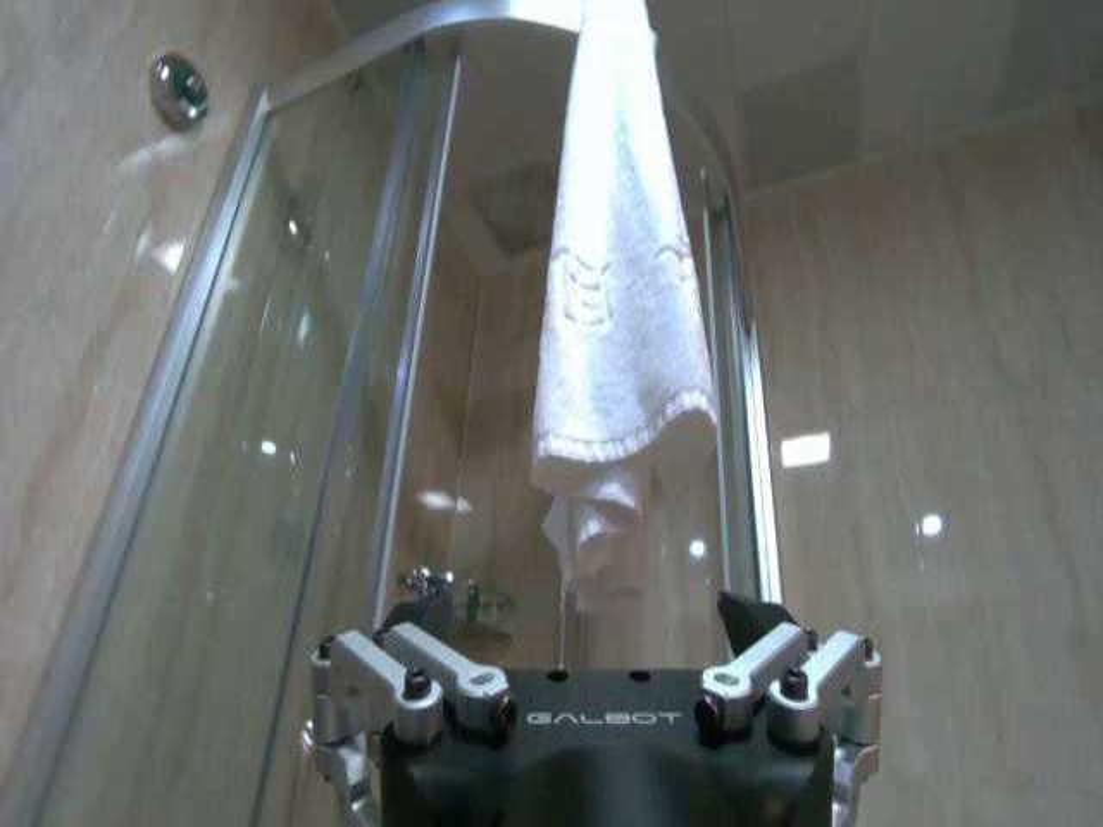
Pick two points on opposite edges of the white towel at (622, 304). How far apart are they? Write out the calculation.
Physical size ~ 17.6 cm
Opposite edges: (546, 300), (701, 309)
Apparent size = sqrt((701 - 546)**2 + (309 - 300)**2) = 155 px
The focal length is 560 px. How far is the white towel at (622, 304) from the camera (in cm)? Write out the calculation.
Depth = focal length * physical size / apparent size = 560 * 17.6 / 155 = 63.6 cm
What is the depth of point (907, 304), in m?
1.315
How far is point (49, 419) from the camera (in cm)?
73.7
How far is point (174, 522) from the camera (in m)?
0.800
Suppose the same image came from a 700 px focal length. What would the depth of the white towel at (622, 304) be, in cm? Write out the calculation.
Depth = focal length * physical size / apparent size = 700 * 17.6 / 155 = 79.5 cm
